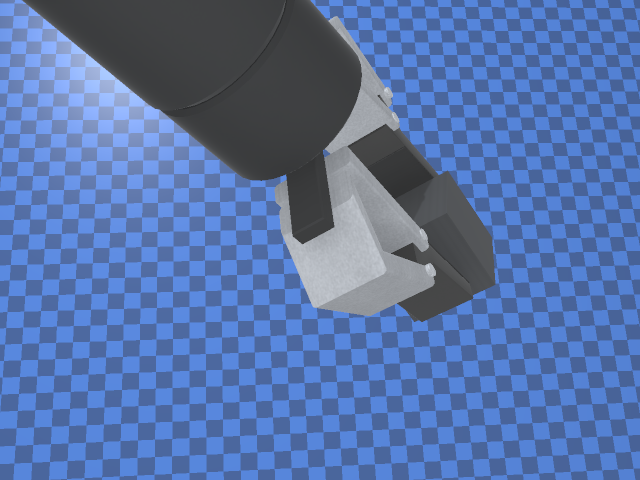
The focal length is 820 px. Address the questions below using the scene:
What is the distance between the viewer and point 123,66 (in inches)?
8.61

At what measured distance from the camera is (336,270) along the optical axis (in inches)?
9.58

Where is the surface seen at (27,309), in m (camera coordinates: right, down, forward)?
(-0.181, 0.043, 0.507)

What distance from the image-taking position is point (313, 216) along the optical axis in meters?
0.238

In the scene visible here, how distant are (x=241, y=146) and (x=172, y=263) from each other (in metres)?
0.294

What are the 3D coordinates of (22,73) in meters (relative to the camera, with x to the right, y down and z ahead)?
(-0.202, -0.113, 0.558)

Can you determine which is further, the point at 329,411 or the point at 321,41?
the point at 329,411

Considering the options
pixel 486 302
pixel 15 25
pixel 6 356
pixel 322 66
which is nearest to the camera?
pixel 322 66

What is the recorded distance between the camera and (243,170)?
0.842 feet

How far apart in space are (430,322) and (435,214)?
231 millimetres

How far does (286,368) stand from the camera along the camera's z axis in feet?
1.672

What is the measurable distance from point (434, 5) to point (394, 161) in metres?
0.317

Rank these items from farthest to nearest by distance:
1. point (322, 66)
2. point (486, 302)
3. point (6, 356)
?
point (486, 302) > point (6, 356) > point (322, 66)

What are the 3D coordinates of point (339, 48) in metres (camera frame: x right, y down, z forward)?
(0.006, -0.058, 0.247)

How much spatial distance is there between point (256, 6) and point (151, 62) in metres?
0.031

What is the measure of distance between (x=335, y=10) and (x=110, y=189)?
0.683ft

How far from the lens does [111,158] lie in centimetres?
54.4

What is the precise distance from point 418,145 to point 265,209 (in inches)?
4.57

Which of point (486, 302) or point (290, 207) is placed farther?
point (486, 302)

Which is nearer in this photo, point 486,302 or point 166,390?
point 166,390

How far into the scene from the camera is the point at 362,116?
0.307 meters

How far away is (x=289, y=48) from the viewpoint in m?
0.228

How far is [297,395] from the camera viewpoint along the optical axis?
1.656 ft
